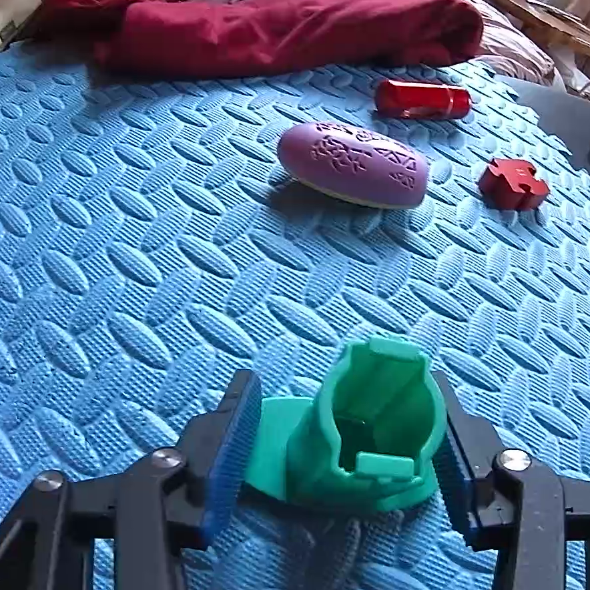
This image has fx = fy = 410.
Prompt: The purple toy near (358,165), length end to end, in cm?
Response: I'd guess 7.1 cm.

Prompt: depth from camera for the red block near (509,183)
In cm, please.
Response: It's 22.5 cm away.

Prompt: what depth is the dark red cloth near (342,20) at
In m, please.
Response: Somewhere near 0.261 m.

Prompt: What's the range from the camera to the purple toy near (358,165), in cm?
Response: Depth: 17.9 cm.

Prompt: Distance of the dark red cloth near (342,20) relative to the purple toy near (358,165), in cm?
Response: About 16.0 cm apart.

